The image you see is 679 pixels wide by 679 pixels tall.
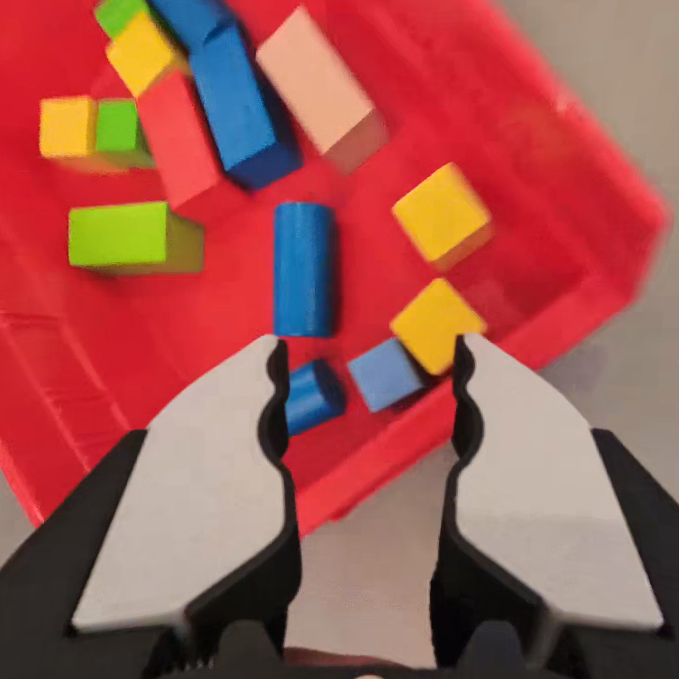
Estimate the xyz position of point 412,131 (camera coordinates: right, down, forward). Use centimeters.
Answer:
(3.6, -9.8, 23.5)

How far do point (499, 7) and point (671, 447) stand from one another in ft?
0.694

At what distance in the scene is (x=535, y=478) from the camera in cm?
7.7

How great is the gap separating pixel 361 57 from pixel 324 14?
3.1 centimetres

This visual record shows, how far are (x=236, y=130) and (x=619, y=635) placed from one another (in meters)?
0.238

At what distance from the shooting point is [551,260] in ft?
0.626

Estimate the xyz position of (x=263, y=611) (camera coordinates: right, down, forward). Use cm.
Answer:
(-1.1, 4.1, 7.0)

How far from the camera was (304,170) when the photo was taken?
0.255m

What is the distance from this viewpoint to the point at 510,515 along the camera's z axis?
0.070 metres

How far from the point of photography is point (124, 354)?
257 millimetres

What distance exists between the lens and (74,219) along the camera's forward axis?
0.267 meters

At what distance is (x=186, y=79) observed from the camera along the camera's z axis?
263 mm

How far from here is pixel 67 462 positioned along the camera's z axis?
7.66 inches

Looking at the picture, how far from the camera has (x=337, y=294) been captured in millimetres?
246

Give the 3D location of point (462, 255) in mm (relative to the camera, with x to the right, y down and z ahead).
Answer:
(56, -37, 214)
